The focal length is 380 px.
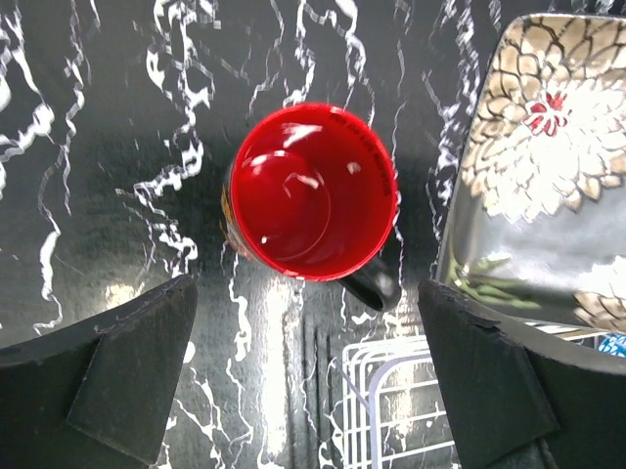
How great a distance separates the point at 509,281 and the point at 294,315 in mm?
171

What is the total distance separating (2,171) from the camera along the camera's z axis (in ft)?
0.869

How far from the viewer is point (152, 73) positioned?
0.974ft

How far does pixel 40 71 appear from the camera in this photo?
273 millimetres

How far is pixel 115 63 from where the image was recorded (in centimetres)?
28.9

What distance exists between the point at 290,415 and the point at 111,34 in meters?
0.341

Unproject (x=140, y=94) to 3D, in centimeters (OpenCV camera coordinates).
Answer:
(-13.5, -11.2, 29.4)

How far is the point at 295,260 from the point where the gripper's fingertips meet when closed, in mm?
142

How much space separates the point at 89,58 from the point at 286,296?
24.0 centimetres

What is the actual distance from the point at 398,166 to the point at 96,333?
0.324 m

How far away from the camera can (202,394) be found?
0.307 m

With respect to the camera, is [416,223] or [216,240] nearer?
[216,240]

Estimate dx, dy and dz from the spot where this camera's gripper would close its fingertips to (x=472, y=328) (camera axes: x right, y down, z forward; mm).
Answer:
(45, 5, -46)

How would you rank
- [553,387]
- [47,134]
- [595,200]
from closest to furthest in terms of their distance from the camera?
[553,387] → [595,200] → [47,134]

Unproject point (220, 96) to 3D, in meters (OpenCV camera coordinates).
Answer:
(-0.078, -0.117, 0.314)

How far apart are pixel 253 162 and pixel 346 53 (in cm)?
14.5

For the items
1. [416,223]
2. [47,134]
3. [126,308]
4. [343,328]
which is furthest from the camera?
[416,223]

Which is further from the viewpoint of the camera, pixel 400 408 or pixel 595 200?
pixel 400 408

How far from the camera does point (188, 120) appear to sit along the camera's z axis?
30.5cm

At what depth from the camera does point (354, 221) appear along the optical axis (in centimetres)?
27.2

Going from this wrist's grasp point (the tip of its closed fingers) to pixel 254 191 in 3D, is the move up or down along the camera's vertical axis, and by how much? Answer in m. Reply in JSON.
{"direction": "up", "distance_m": 0.057}

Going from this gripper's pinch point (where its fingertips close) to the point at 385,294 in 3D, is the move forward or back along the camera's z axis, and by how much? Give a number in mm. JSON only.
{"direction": "forward", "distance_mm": 106}

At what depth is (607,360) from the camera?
74 mm

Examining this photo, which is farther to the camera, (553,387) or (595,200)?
(595,200)

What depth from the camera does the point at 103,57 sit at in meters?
0.286

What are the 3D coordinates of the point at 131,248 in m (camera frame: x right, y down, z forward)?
(-0.140, 0.008, 0.291)

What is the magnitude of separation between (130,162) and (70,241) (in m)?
0.073
